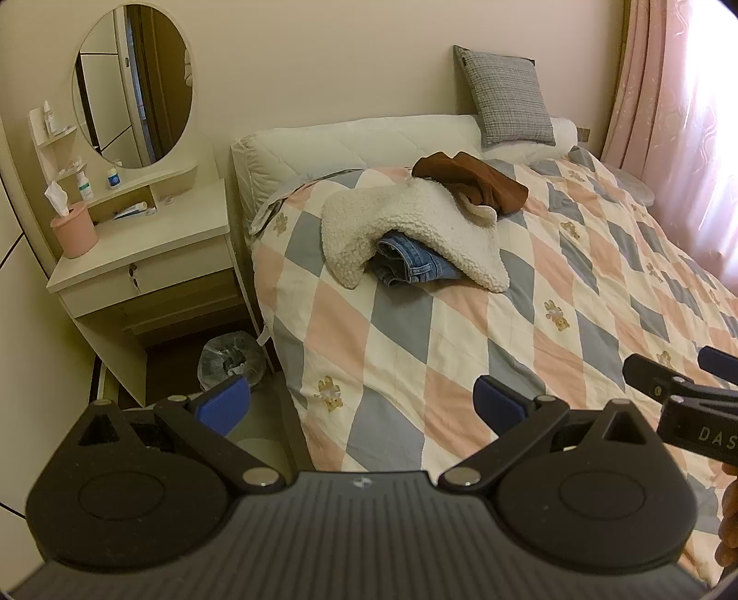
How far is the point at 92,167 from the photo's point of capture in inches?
30.92

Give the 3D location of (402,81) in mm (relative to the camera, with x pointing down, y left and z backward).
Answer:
(-758, -135, -1051)

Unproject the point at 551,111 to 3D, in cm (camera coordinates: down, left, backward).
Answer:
(-90.5, -92.6, -134.0)

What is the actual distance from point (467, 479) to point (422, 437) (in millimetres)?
493

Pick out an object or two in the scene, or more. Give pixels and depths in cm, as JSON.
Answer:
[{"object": "bed", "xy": [461, 350], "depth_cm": 60.7}, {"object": "jeans", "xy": [410, 265], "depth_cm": 58.8}]

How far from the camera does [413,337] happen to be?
2.061 ft

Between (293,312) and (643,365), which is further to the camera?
(293,312)

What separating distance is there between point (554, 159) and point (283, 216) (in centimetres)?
110.5

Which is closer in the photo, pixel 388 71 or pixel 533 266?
pixel 533 266

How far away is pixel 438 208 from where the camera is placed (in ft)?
2.175

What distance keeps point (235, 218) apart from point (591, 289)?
104.2 centimetres

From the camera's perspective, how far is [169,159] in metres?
0.903

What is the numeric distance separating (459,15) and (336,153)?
76.4 centimetres

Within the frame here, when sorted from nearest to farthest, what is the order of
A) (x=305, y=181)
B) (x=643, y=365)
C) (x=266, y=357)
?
1. (x=643, y=365)
2. (x=305, y=181)
3. (x=266, y=357)

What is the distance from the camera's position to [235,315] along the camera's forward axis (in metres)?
1.300

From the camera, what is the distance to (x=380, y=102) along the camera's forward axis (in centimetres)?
107.1

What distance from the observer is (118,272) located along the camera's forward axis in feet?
2.461

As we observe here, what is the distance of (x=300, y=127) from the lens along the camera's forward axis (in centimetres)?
103.0
